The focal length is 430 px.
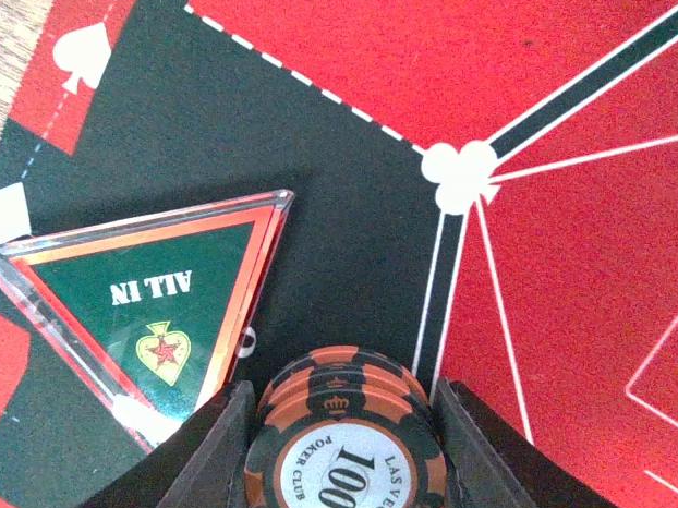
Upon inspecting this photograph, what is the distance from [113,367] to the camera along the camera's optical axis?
0.315 feet

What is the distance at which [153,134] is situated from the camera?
0.095 metres

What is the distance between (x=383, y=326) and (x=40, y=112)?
92mm

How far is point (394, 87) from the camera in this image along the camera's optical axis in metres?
0.091

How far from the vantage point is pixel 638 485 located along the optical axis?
0.095m

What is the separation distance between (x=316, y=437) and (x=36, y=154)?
0.294 feet

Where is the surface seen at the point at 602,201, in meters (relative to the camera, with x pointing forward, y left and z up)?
(0.090, -0.056, 0.011)

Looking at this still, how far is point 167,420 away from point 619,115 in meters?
0.119

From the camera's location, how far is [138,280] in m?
0.093

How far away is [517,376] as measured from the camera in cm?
9.5

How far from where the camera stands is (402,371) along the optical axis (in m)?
0.090

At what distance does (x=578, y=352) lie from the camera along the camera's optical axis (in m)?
0.093

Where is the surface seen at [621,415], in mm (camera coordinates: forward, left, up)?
(94, -63, -36)

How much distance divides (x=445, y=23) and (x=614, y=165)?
1.84 inches

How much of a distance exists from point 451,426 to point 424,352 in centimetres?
1.9

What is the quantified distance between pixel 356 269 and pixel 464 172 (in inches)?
1.24

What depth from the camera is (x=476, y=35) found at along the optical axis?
0.292 feet

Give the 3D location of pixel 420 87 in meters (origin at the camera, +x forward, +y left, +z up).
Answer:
(0.091, -0.017, 0.036)
